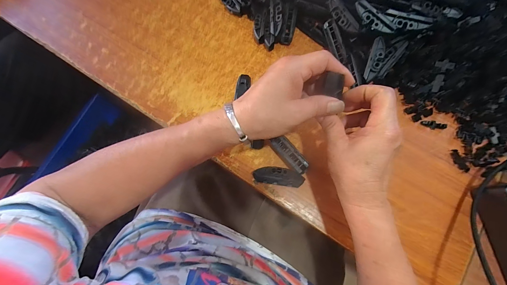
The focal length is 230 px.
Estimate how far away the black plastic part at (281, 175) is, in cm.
32.3
